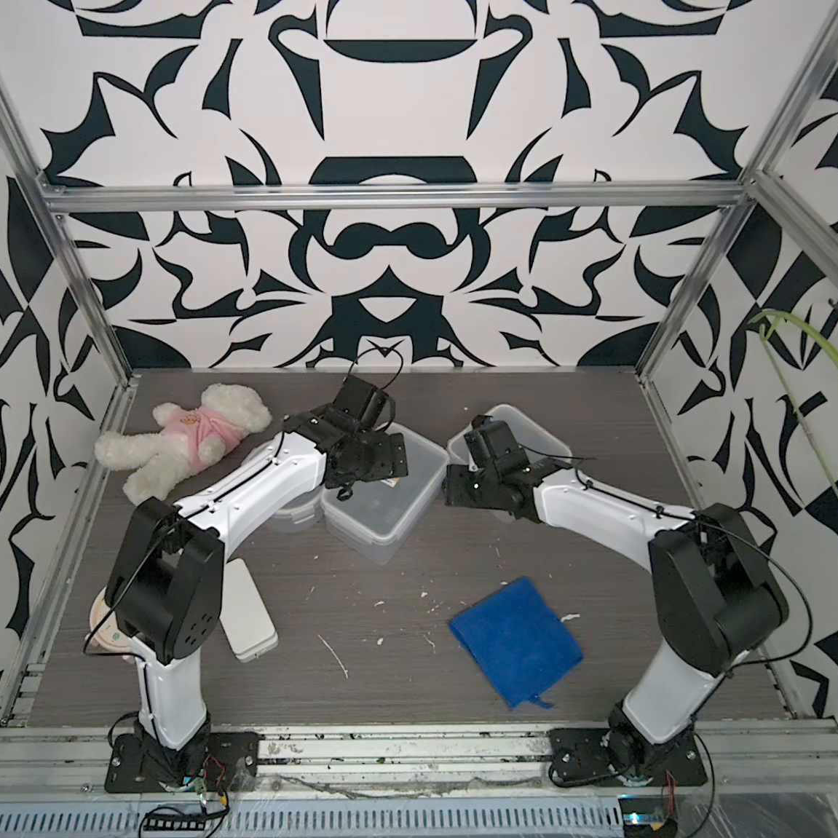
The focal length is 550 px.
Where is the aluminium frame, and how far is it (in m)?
(801, 756), 0.774 m
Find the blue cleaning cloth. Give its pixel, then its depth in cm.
(520, 641), 85.1 cm
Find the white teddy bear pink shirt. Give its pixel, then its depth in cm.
(179, 440), 100.0 cm
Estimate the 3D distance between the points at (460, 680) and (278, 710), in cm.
27.1
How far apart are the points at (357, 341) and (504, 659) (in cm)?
69.6
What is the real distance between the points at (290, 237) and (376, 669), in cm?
75.9
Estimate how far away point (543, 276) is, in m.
1.103
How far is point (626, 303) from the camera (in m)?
1.140
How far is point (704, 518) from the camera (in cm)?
51.2
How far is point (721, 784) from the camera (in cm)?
73.8
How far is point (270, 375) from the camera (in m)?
1.239
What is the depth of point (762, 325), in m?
0.897
